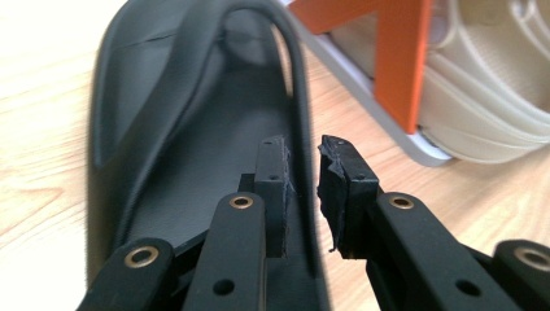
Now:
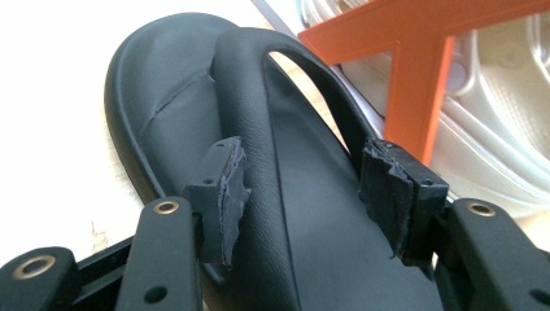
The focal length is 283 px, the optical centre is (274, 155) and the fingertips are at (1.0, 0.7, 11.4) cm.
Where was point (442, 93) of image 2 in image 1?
[424, 48]
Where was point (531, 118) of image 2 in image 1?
[513, 71]
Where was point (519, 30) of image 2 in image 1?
out of view
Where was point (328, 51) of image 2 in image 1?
[318, 19]
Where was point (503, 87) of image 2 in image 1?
[487, 43]
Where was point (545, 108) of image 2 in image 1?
[526, 60]
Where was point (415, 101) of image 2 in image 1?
[400, 57]
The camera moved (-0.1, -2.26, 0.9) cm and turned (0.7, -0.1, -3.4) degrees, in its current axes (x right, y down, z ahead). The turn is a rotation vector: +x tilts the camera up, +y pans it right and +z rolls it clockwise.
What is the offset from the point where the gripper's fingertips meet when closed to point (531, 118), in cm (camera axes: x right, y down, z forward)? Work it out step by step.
In image 1: (513, 71)
Lens distortion: small
Without the rotation = (513, 71) rotated by (-0.7, 0.1, 3.4) degrees = (518, 89)
Disparity in y = 89 - 118 = -29 px
Pixels from centre = 89 - 155 = -66 px
Depth = (focal length * move down - pixels from centre * move ahead) / disparity = (283 * (-2.26) - (-66) * 0.9) / (-29) = (-639.58 - (-59.4)) / (-29) = -580.18 / (-29) = 20.0 cm
Right of the camera ~ 18.3 cm
Down from the camera ~ -2.7 cm
From the fingertips = (right, down, depth) - fingertips = (18.3, -2.7, 20.0) - (1.0, 0.7, 11.4) = (17.3, -3.4, 8.6) cm
Between the fingers? no
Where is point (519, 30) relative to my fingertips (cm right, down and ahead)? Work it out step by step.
In image 1: out of view, so can't triangulate
Depth by eye ~ 19.0 cm
Right of the camera ~ 16.6 cm
Down from the camera ~ -8.5 cm
From the fingertips = (right, down, depth) - fingertips = (16.6, -8.5, 19.0) - (1.0, 0.7, 11.4) = (15.6, -9.2, 7.6) cm
Between the fingers? no
